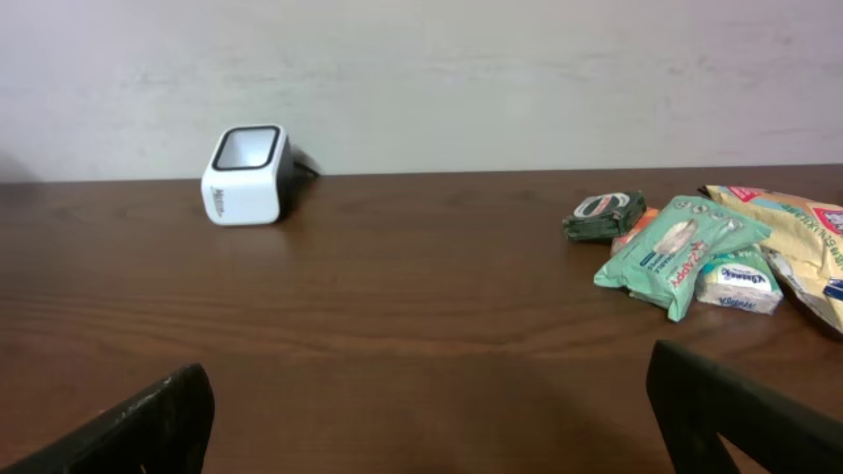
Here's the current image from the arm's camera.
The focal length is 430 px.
Which has the lower depth value, the white barcode scanner or the white-and-red bag?

white-and-red bag

how big is the small dark packet seen at column 605, row 215 lengthwise
Use cm. Just the number.

8.0

